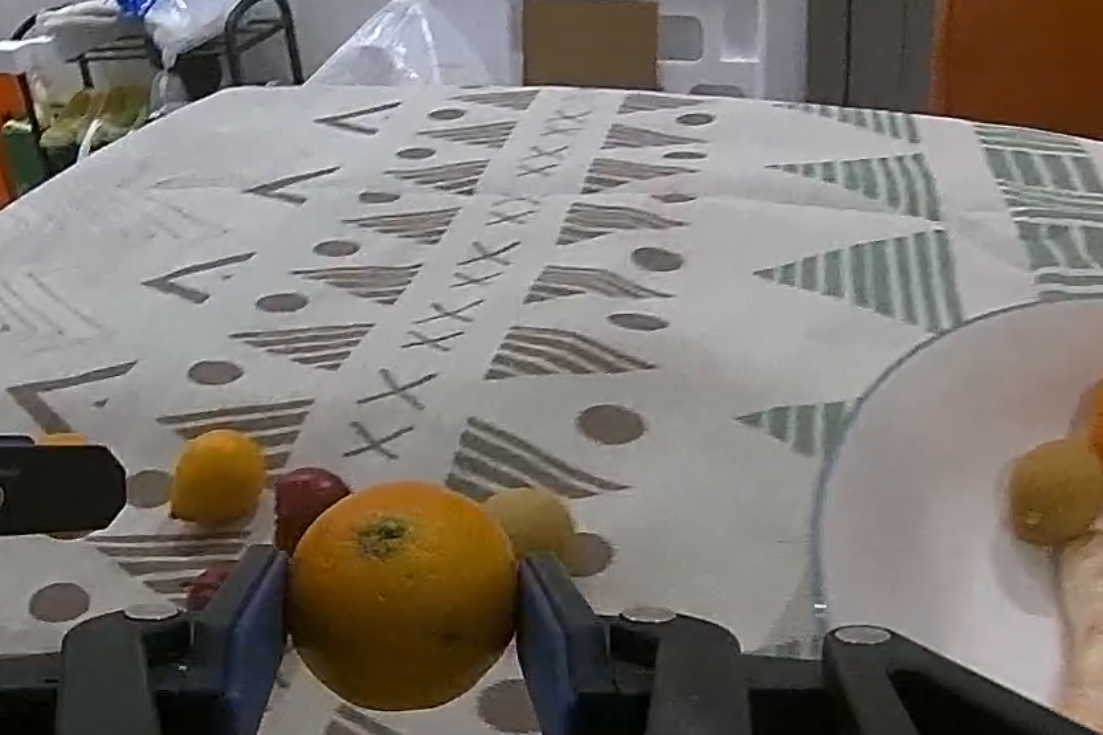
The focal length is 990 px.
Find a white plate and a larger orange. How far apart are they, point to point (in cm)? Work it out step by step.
White plate: pixel (898, 477), depth: about 20.1 cm
Larger orange: pixel (397, 608), depth: about 12.5 cm
Offset in the image plane: about 11.1 cm
Depth offset = 20.1 - 12.5 = 7.6 cm
Straight-line distance = sqrt(offset in the image plane^2 + depth offset^2) = sqrt(11.1^2 + 7.6^2) = 13.5 cm
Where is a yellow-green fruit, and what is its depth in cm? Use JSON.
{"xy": [1059, 484], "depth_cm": 19.0}
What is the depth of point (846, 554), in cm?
17.7
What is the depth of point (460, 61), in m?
1.667
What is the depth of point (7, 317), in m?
0.378
